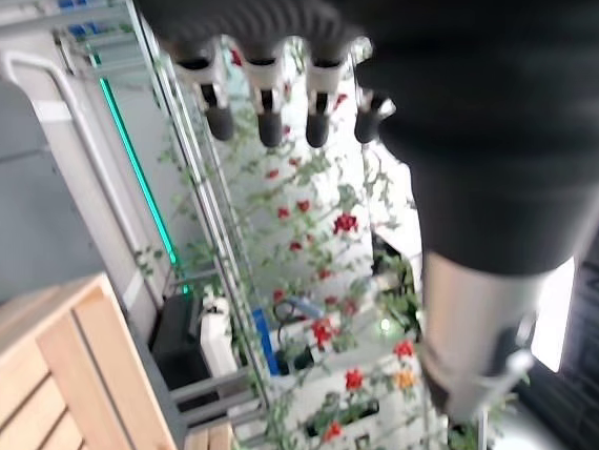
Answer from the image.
Which one is closer up, the spot at [242, 45] or the spot at [529, 54]?
a: the spot at [529, 54]
b: the spot at [242, 45]
Answer: a: the spot at [529, 54]
Distance from the spot at [0, 282] to the spot at [89, 435]?
a: 51.5 cm
b: 24.0 cm
c: 110.3 cm
d: 11.2 cm
Answer: b: 24.0 cm
Please verify whether the lens is less than 20 cm from the spot at [491, 308].
a: No
b: Yes
Answer: b: Yes
i need the depth for the spot at [0, 282]
a: 45.5 cm
b: 308.5 cm
c: 162.9 cm
d: 86.1 cm
Answer: a: 45.5 cm
Work out how far the spot at [89, 435] is from the camera's viewpoint.
a: 43.9 cm
b: 299.8 cm
c: 157.9 cm
d: 83.2 cm
Answer: a: 43.9 cm
Need depth of the spot at [93, 438] from the camera.
a: 184.1 cm
b: 89.9 cm
c: 43.9 cm
d: 21.4 cm
Answer: c: 43.9 cm
Find the depth of the spot at [54, 389].
a: 42.6 cm
b: 21.6 cm
c: 84.1 cm
Answer: a: 42.6 cm
